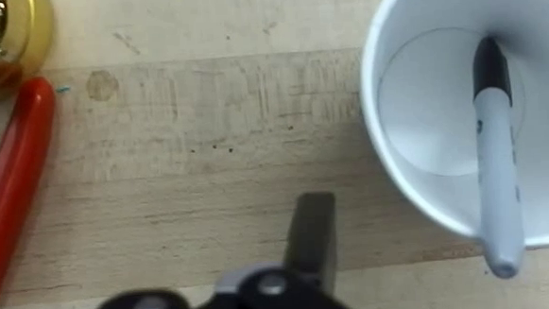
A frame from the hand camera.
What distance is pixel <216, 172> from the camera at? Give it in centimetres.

29.3 centimetres

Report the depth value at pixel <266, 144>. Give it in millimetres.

292 millimetres

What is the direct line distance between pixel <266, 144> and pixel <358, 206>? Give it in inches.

1.8 inches

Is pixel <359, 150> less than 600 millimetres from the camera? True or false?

true

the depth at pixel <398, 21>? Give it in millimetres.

216 millimetres

